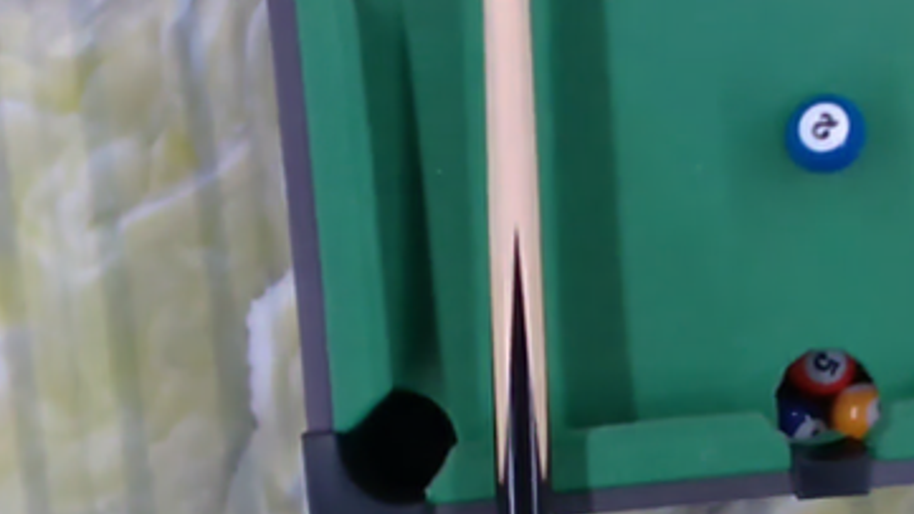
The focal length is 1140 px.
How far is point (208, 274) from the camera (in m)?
0.44
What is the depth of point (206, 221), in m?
0.43
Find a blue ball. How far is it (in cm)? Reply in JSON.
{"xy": [826, 122], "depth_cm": 35.2}
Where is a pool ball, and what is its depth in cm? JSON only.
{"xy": [821, 373], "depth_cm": 40.2}
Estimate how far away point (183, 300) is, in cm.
43.7
